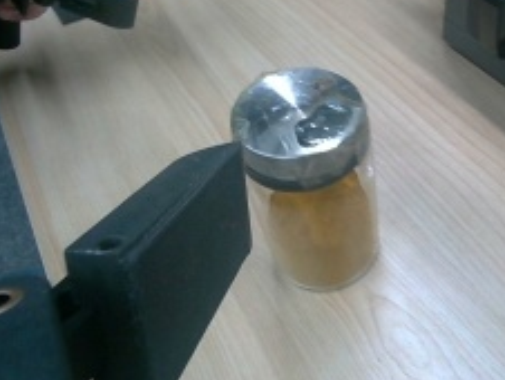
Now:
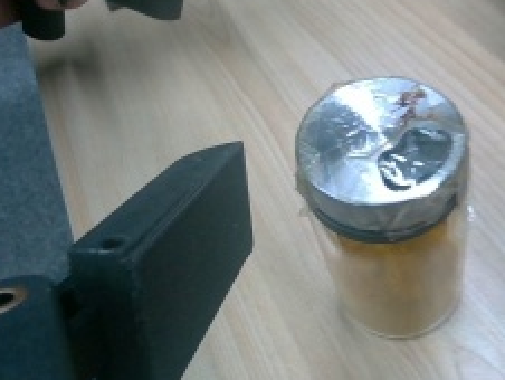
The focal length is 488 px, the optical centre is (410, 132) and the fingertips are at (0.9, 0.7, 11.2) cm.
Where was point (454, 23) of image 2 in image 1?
[381, 36]
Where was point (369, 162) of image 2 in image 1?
[289, 128]
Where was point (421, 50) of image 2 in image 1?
[351, 58]
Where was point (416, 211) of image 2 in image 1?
[323, 163]
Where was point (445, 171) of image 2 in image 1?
[345, 133]
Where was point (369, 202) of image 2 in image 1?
[287, 156]
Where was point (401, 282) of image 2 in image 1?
[323, 231]
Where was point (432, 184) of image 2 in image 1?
[334, 142]
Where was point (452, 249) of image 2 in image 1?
[365, 203]
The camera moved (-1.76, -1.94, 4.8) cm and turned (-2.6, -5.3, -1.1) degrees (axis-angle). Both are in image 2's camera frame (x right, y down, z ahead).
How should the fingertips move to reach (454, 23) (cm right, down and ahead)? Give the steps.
In image 1: (381, 36)
Lens distortion: small
Without the rotation = (381, 36) rotated by (2.6, 5.3, 1.1) degrees = (428, 13)
Disparity in x = 428 - 454 = -26 px
Pixels from centre = 428 - 410 = 18 px
Depth = (focal length × move right - pixels from centre × move ahead) / disparity = (488 × (-1.76) - 18 × 4.8) / (-26) = (-858.88 - 86.4) / (-26) = -945.28 / (-26) = 36.4 cm
Right of the camera = (x - centre x) × depth / focal length = (454 - 410) × 36.4 / 488 = 3.3 cm
Down from the camera = (y - centre y) × depth / focal length = (23 - 132) × 36.4 / 488 = -8.1 cm
From the fingertips = (right, down, depth) - fingertips = (3.3, -8.1, 36.4) - (0.9, 0.7, 11.2) = (2.4, -8.8, 25.2) cm
Is that point where the fingertips would close? no
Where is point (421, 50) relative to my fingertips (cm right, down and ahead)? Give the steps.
In image 1: (351, 58)
Lens distortion: small
Without the rotation = (351, 58) rotated by (2.6, 5.3, 1.1) degrees = (398, 35)
Disparity in x = 398 - 421 = -23 px
Pixels from centre = 398 - 410 = -12 px
Depth = (focal length × move right - pixels from centre × move ahead) / disparity = (488 × (-1.76) - (-12) × 4.8) / (-23) = (-858.88 - (-57.6)) / (-23) = -801.28 / (-23) = 34.8 cm
Right of the camera = (x - centre x) × depth / focal length = (421 - 410) × 34.8 / 488 = 0.8 cm
Down from the camera = (y - centre y) × depth / focal length = (50 - 132) × 34.8 / 488 = -5.8 cm
From the fingertips = (right, down, depth) - fingertips = (0.8, -5.8, 34.8) - (0.9, 0.7, 11.2) = (-0.1, -6.5, 23.6) cm
Is that point where the fingertips would close? no
